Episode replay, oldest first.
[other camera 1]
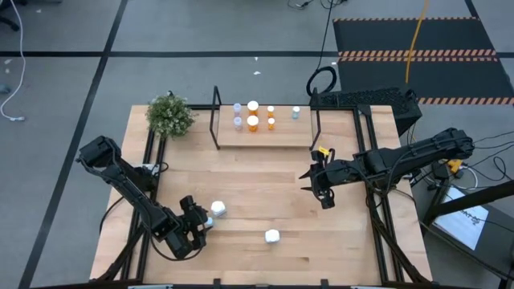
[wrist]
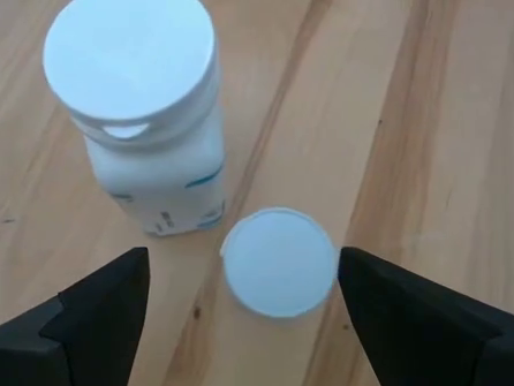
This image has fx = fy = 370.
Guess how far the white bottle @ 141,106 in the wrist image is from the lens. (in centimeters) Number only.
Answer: 7.5
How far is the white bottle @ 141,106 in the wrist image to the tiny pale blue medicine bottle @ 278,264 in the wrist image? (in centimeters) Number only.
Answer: 4.6
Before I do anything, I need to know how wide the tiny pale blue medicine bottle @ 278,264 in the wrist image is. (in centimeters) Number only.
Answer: 2.7
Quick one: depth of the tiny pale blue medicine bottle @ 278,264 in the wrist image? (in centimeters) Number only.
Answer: 8.7
